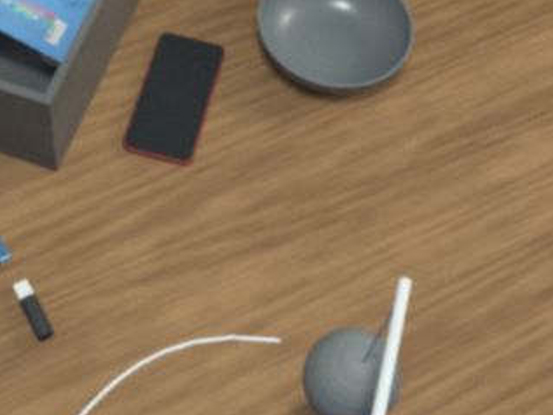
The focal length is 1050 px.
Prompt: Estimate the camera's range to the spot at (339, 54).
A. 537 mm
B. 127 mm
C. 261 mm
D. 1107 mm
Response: D

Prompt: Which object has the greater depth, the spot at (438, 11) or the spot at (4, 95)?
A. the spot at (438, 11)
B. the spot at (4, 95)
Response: A

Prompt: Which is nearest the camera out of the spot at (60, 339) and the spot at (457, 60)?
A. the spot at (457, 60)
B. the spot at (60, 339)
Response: B

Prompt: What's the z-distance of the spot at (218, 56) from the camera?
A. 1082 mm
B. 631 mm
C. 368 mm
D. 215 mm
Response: A

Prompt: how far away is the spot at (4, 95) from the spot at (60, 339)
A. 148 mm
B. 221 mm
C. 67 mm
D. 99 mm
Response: B

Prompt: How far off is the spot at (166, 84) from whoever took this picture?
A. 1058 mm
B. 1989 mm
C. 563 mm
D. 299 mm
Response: A

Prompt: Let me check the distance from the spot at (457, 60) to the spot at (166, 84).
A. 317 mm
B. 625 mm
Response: A

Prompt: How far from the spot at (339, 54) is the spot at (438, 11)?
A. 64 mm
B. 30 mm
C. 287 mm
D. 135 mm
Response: D

